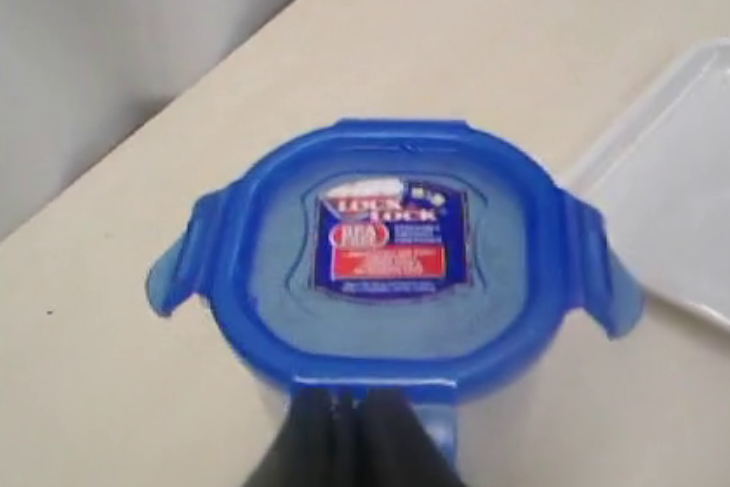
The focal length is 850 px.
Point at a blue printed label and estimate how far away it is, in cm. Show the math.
Pixel: (391, 233)
Edge pixels: (315, 239), (466, 239)
Span in pixels = 466 − 315 = 151 px
Physical span ≈ 3.4 cm
Depth = focal length × physical span ÷ span in pixels = 850 × 3.4 ÷ 151 = 19.1 cm
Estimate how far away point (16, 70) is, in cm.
41.9
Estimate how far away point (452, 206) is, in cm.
19.8
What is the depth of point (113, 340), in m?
0.404
